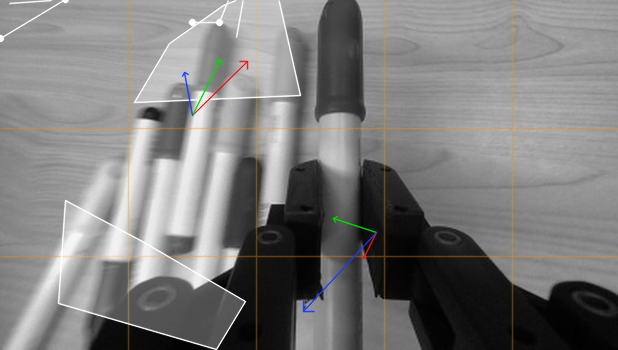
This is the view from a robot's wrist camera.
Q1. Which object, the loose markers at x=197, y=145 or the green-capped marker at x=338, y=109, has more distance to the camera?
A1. The loose markers

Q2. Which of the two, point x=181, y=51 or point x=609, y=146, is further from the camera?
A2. Point x=181, y=51

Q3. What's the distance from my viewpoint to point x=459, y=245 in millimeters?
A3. 69 millimetres

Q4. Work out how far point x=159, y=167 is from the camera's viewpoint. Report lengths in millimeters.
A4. 174 millimetres

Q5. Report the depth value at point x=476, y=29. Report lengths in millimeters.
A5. 166 millimetres

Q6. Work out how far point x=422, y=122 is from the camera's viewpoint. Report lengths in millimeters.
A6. 162 millimetres

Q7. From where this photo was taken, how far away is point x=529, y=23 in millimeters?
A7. 161 millimetres

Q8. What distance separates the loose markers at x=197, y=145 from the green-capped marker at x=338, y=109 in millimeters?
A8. 99 millimetres

